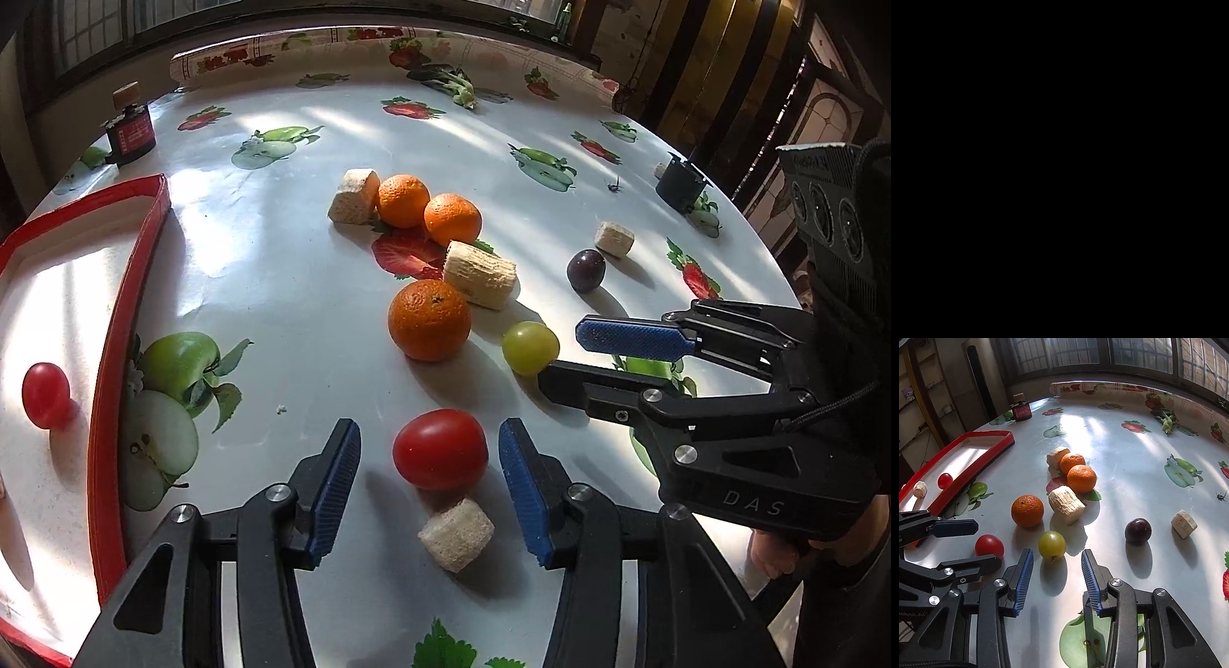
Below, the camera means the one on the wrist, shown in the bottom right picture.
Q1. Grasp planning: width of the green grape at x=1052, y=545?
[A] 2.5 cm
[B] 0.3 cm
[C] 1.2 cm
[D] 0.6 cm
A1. [A]

